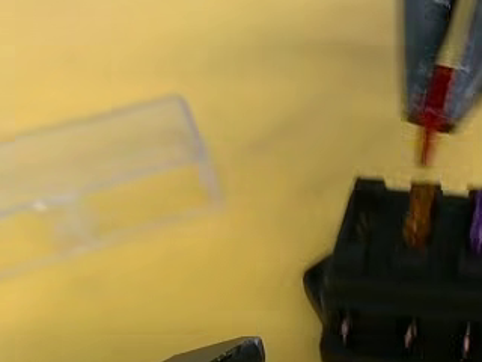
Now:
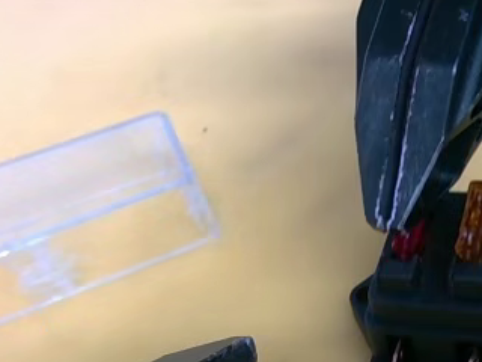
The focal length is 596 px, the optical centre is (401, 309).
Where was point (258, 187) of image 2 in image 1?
[258, 165]
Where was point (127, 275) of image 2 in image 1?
[141, 234]
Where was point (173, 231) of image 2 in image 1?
[183, 199]
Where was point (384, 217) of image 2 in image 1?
moved
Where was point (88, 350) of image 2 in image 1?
[106, 295]
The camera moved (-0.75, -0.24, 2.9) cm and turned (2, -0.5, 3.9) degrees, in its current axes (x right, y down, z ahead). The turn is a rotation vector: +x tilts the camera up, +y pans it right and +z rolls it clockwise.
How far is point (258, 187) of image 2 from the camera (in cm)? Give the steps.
Same point in image 1: (258, 165)
Lens distortion: small
Without the rotation = (258, 165) rotated by (-2, 0.5, -3.9) degrees = (256, 197)
Disparity in y = 197 - 187 = 10 px
Pixels from centre = 197 - 309 = -112 px
Depth = (focal length * move down - pixels from centre * move ahead) / disparity = (596 * (-0.24) - (-112) * 2.9) / 10 = (-143.04 - (-324.8)) / 10 = 181.76 / 10 = 18.2 cm
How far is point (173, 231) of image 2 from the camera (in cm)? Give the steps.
Same point in image 1: (183, 199)
Lens distortion: small
Without the rotation = (183, 199) rotated by (-2, 0.5, -3.9) degrees = (184, 235)
Disparity in x = 184 - 173 = 11 px
Pixels from centre = 184 - 401 = -217 px
Depth = (focal length * move right - pixels from centre * move ahead) / disparity = (596 * (-0.75) - (-217) * 2.9) / 11 = (-447 - (-629.3)) / 11 = 182.3 / 11 = 16.6 cm
